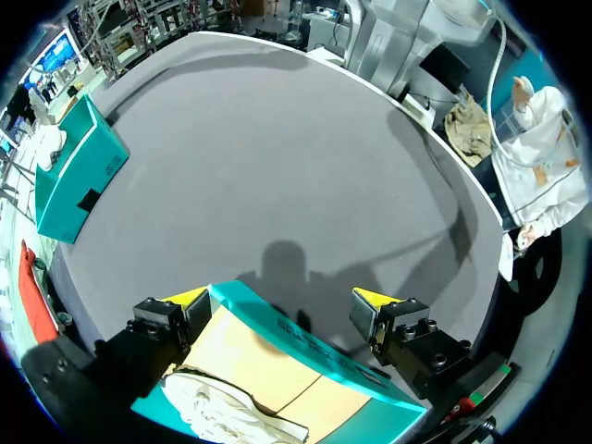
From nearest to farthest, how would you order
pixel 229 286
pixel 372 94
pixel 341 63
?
pixel 229 286 → pixel 372 94 → pixel 341 63

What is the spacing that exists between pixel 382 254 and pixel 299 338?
215mm

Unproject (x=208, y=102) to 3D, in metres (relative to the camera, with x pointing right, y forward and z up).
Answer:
(-0.203, 0.394, 0.299)

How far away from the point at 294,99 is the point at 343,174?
230 mm

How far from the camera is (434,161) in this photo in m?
0.41

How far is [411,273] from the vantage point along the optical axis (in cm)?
32.4

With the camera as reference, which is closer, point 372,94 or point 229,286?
point 229,286

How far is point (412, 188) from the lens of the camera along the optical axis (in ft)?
1.23

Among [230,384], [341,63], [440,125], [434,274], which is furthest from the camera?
[440,125]

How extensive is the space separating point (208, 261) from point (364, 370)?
32.3 centimetres

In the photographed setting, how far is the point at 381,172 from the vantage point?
1.230ft

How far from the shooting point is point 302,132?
1.257 ft

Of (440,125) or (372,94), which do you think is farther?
(440,125)

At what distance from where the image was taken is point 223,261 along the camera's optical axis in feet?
1.00

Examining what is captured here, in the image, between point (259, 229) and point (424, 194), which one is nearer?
point (259, 229)

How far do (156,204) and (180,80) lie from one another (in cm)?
43.0

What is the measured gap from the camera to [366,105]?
1.413 ft

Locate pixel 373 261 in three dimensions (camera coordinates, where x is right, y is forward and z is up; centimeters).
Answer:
(15.0, 32.5, -7.2)

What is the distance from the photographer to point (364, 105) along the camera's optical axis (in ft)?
1.41

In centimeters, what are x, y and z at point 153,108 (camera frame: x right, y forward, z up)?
(-38.7, 38.4, 31.9)

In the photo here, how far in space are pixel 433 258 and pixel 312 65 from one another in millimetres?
634

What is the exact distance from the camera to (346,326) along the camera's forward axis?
0.29 m

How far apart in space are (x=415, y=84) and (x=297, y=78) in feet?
2.86
